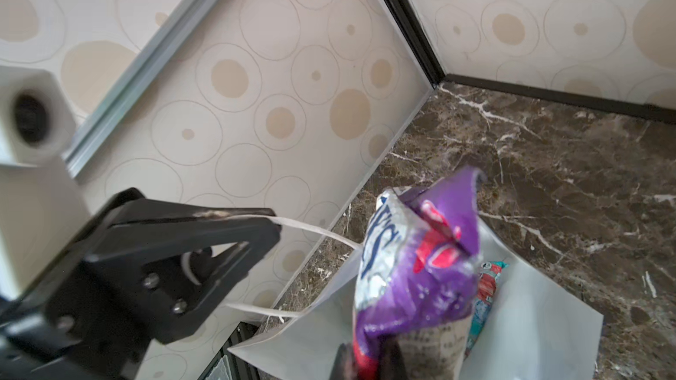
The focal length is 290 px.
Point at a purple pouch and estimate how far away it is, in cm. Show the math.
Position in the image: (420, 256)
Edges: (359, 270), (477, 280)
Apparent size = √((477 - 359)² + (280 - 270)²) = 118 px
True size ≈ 3.2 cm
Depth = focal length · true size / apparent size = 290 · 3.2 / 118 = 7.9 cm
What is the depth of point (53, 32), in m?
0.37
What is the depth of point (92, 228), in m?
0.16
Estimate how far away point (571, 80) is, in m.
0.48
